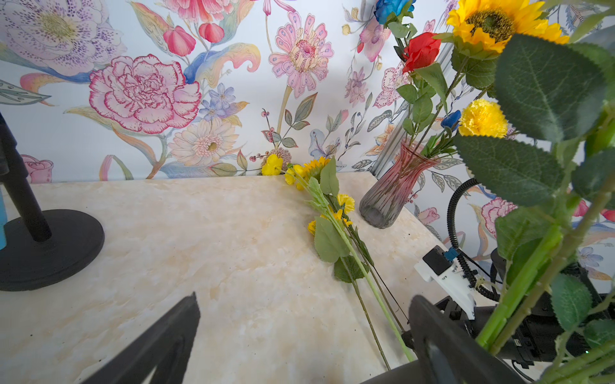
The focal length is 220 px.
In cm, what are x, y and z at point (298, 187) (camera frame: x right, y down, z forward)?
(-1.7, 0.1, 58.9)

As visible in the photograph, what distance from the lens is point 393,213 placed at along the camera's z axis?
56.5cm

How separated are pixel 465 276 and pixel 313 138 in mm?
454

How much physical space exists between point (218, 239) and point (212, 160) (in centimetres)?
19.7

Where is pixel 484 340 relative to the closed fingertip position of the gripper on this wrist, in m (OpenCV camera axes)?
(0.122, 0.047, 0.050)

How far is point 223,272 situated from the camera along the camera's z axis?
0.348m

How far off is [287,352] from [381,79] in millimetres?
643

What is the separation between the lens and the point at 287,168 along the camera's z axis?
637 mm

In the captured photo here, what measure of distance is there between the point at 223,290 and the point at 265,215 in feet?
0.573

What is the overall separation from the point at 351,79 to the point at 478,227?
0.558 meters

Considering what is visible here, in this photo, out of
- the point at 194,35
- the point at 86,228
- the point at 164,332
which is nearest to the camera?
the point at 164,332

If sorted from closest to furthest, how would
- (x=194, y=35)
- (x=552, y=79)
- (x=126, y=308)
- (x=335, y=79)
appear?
(x=552, y=79)
(x=126, y=308)
(x=194, y=35)
(x=335, y=79)

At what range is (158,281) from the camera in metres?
0.306

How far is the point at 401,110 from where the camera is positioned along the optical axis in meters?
0.755

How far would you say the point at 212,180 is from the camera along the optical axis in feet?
1.625

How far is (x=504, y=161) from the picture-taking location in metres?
0.131

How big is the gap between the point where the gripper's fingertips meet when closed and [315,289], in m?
0.317

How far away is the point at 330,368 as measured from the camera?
11.92 inches

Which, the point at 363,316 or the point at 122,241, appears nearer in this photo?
the point at 122,241

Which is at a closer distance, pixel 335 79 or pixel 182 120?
pixel 182 120

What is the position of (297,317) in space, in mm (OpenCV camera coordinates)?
(-12, 191, 338)

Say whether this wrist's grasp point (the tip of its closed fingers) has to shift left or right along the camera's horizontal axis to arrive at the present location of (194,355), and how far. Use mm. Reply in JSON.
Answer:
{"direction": "left", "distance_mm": 134}

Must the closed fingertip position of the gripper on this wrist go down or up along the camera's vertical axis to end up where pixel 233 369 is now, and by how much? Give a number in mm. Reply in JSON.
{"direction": "down", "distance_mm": 160}

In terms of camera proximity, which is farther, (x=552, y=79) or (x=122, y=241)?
(x=122, y=241)

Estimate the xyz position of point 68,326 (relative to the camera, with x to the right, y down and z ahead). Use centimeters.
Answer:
(-26.6, 14.7, 24.2)

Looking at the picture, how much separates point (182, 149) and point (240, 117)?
0.138 m

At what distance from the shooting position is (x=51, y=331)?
23.4 centimetres
